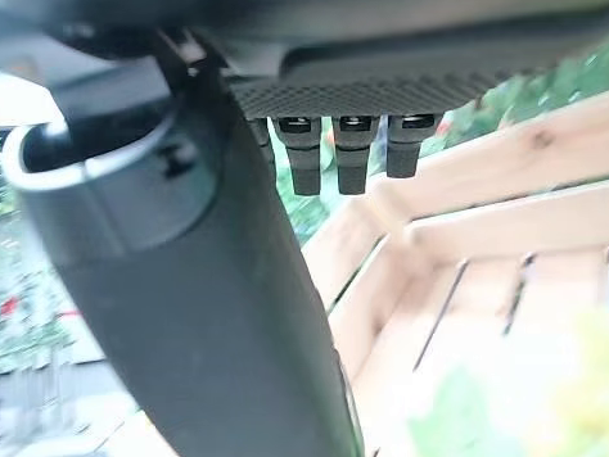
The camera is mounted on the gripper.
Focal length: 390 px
* **depth of the surface at (550, 232):** 12 inches
* **farther from camera (the surface at (441, 235) vs the surface at (526, 203)):** the surface at (441, 235)
* **depth offset the surface at (328, 240) relative to the surface at (582, 143):** 5 inches
* **the surface at (429, 244) distance to camera:** 15 inches
* **the surface at (436, 268) observed depth:** 16 inches
* **point-to-point distance the surface at (550, 232)–the surface at (328, 240):** 7 inches
